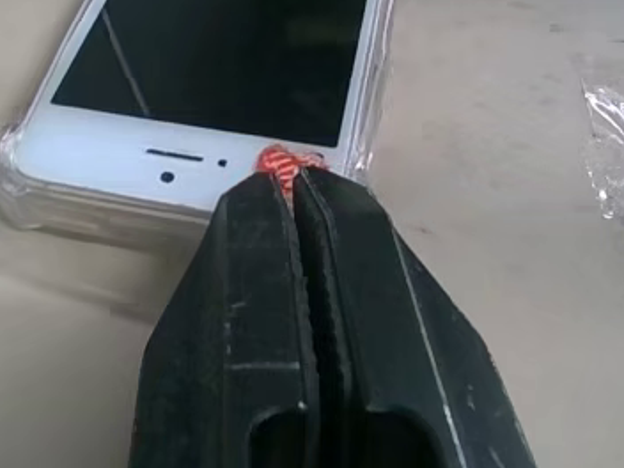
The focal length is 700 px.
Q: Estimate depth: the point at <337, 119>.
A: around 122 mm
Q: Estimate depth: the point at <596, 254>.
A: around 130 mm
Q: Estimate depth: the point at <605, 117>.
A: around 149 mm
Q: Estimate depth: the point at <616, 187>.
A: around 140 mm
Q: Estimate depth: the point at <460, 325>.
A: around 70 mm
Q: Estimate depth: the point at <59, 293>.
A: around 106 mm
